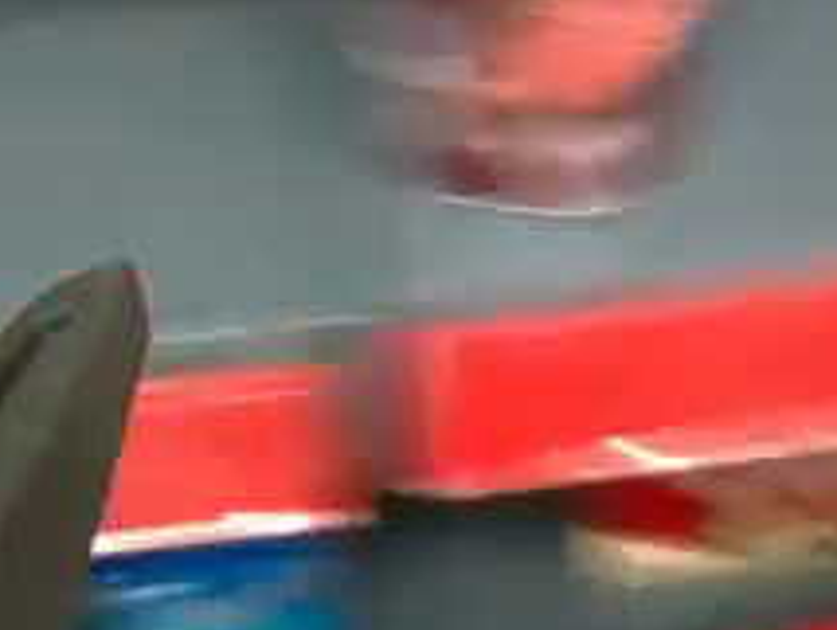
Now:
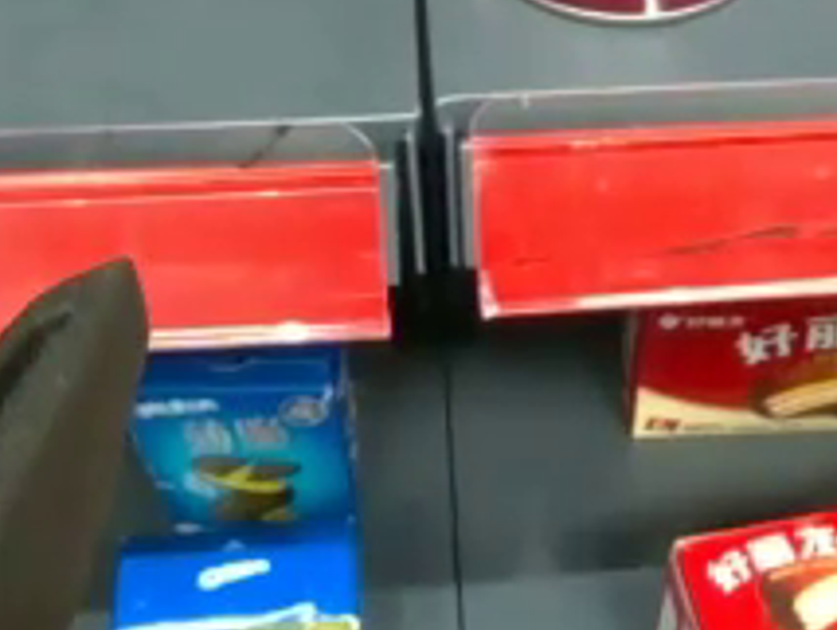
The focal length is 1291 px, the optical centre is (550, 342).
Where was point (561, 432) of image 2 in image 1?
[547, 586]
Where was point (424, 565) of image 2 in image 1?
out of view
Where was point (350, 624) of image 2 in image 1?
out of view
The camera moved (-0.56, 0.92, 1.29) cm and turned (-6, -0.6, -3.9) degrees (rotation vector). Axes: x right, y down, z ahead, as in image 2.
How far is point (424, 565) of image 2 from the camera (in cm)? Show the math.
Same point in image 1: out of view, so can't triangulate
Depth ≈ 57.6 cm
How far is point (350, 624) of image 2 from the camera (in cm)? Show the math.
Same point in image 1: out of view, so can't triangulate
Depth ≈ 44.4 cm
